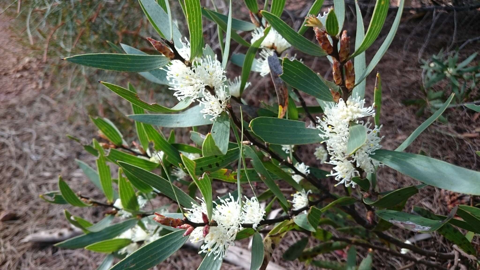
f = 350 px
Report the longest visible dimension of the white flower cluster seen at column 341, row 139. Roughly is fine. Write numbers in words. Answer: Two inches.
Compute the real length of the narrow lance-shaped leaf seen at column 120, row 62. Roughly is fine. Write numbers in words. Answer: Two inches.
